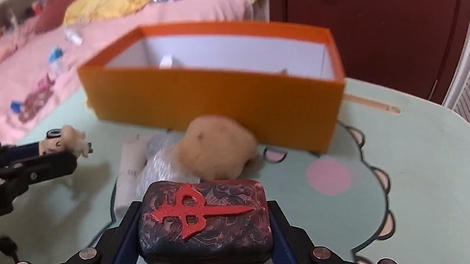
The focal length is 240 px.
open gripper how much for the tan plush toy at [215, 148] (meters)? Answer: 0.05 m
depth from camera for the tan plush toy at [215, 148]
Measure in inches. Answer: 6 in
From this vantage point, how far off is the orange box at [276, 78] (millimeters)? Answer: 149 mm
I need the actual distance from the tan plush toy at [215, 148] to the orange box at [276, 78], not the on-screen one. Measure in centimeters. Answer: 6 cm
